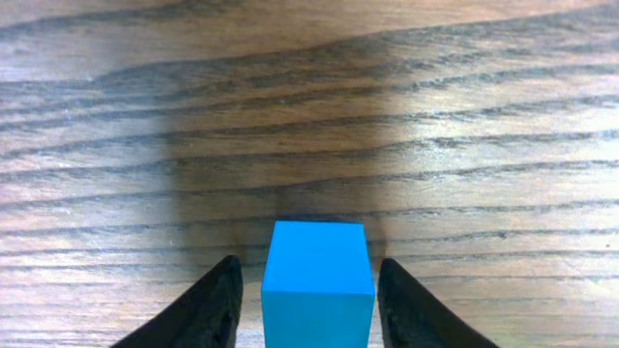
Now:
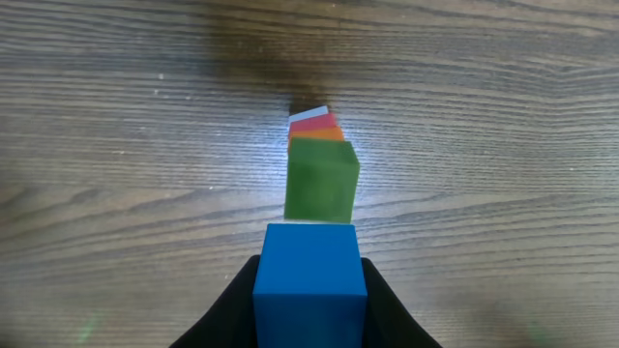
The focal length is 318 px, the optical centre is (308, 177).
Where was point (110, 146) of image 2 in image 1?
out of view
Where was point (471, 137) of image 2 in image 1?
out of view
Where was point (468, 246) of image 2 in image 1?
[349, 193]
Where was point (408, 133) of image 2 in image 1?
out of view
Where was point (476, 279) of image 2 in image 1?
hidden
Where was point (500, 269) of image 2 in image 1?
[448, 260]
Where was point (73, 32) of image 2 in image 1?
out of view
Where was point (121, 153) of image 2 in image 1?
out of view
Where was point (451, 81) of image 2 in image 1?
out of view
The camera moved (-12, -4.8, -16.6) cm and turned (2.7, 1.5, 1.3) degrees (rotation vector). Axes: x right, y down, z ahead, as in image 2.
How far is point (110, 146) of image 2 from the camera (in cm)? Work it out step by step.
Match in image 1: out of view, so can't triangulate
Depth by eye ≈ 21.5 cm
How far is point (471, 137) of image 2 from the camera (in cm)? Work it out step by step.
Match in image 1: out of view, so can't triangulate
Depth by eye ≈ 21.6 cm
